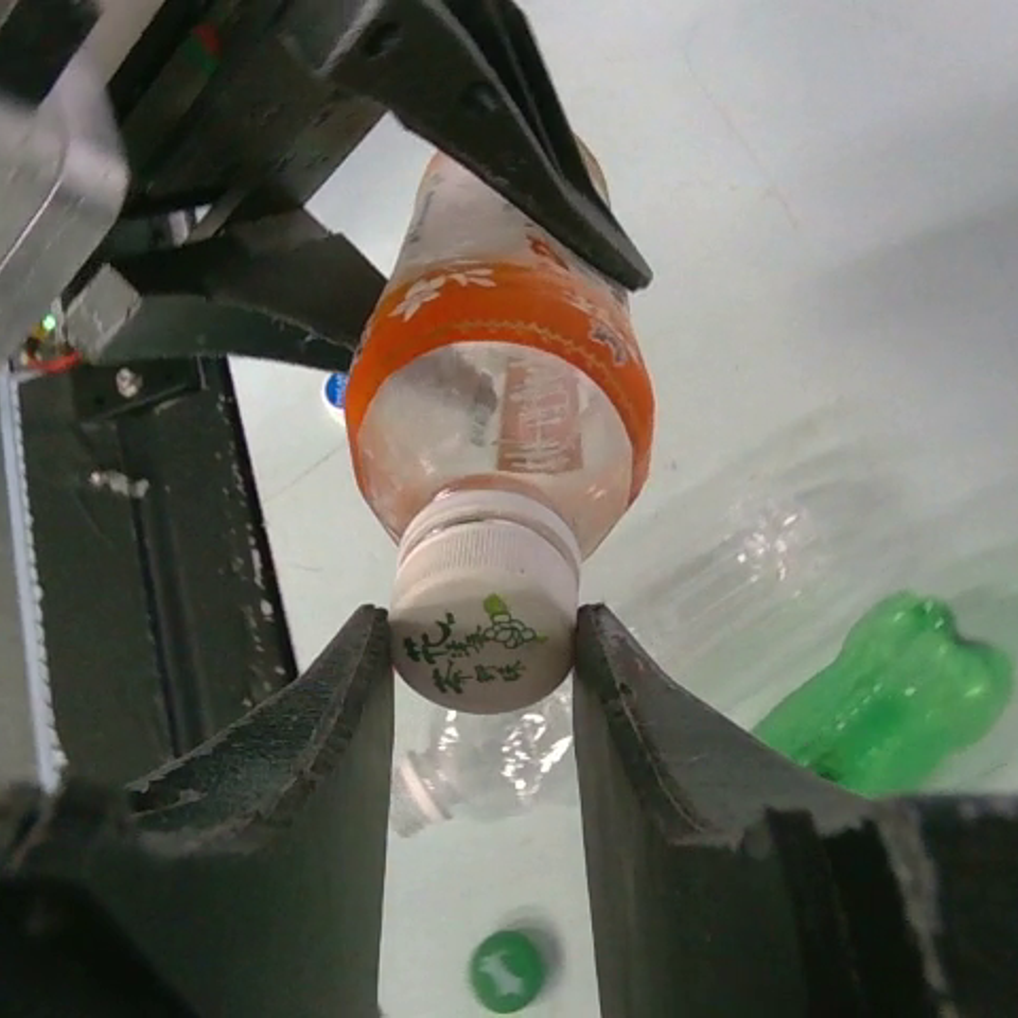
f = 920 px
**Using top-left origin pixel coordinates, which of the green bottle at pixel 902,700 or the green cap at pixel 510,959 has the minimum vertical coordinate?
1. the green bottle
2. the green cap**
1

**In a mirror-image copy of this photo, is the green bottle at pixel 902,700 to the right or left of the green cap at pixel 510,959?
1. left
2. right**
1

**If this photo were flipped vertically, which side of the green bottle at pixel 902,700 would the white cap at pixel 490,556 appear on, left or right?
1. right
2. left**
2

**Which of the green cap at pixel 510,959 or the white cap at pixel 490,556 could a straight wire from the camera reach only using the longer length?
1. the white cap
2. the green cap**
2

